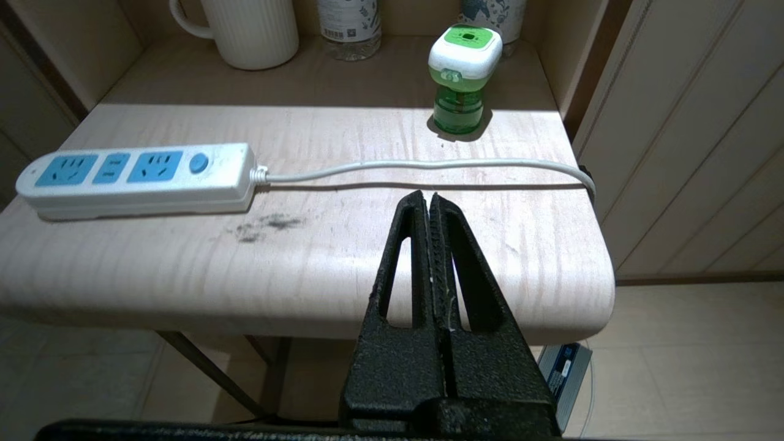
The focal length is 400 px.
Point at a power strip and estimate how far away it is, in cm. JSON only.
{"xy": [208, 173], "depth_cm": 31.4}
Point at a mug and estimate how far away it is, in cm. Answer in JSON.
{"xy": [252, 29], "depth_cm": 42.6}
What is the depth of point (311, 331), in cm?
32.1
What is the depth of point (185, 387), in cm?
89.9
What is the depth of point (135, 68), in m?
0.479
